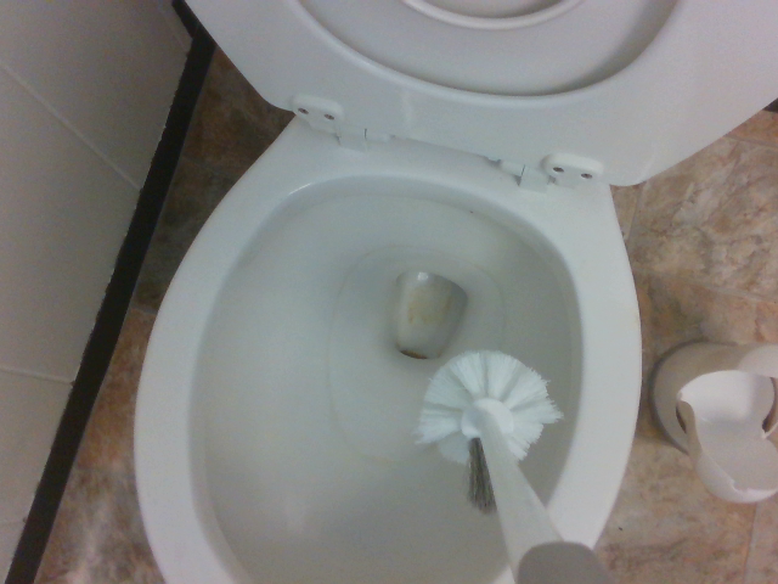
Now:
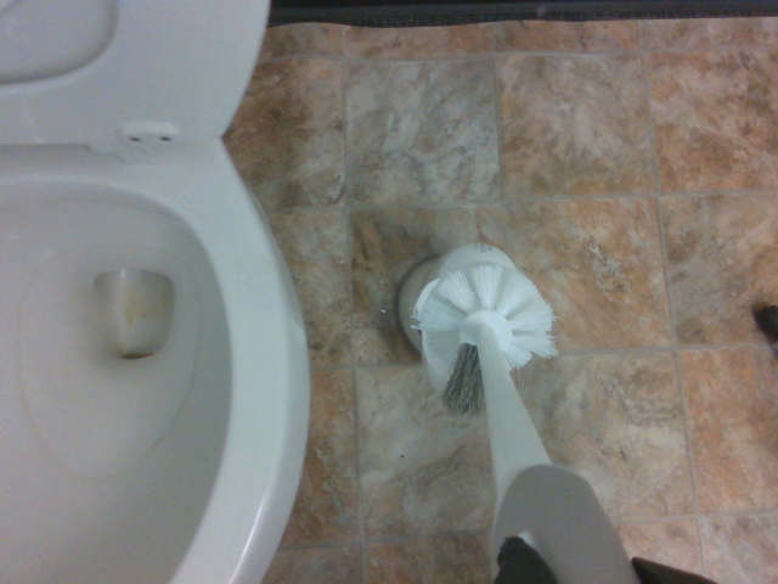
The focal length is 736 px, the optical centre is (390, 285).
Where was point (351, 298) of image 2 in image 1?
hidden
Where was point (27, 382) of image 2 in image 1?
[328, 352]
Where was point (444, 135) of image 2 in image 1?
[742, 219]
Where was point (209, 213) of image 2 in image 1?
[586, 254]
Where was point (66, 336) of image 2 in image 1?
[366, 319]
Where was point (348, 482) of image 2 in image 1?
hidden
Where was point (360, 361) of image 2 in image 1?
hidden
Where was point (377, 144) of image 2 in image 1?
[670, 211]
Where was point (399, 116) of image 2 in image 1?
[700, 189]
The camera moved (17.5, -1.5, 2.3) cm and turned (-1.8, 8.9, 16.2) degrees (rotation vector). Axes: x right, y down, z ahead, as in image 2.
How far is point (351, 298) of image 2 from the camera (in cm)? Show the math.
In image 1: hidden, so can't triangulate
Estimated depth: about 89.3 cm
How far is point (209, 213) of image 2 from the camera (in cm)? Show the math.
In image 1: (586, 254)
Lens distortion: small
Corrected for the turn = (586, 254) rotated by (1.8, -8.9, -16.2) degrees = (450, 196)
Parallax in x = 450 - 209 = 241 px
Pixels from centre = 450 - 390 = 60 px
Depth = (focal length * move right - pixels from centre * move ahead) / parallax = (736 * 17.5 - 60 * 2.3) / 241 = (12880 - 138) / 241 = 12742 / 241 = 52.9 cm
